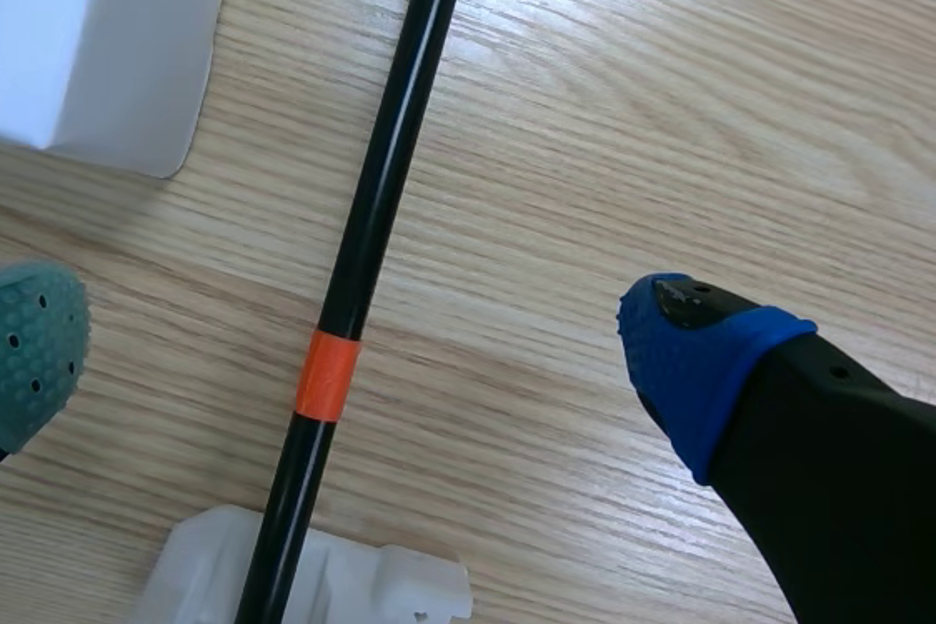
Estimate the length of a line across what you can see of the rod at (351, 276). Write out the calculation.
Physical span: about 1.1 cm
Edge pixels: (333, 272), (375, 283)
Apparent span = sqrt((375 - 333)^2 + (283 - 272)^2) = 43 px
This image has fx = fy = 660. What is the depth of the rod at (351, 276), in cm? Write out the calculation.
Distance from the camera = focal length * physical span / apparent span = 660 * 1.1 / 43 = 16.9 cm
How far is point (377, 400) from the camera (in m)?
0.190
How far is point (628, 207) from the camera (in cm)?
19.1
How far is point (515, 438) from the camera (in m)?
0.195
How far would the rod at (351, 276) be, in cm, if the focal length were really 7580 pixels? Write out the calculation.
Distance from the camera = focal length * physical span / apparent span = 7580 * 1.1 / 43 = 193.9 cm
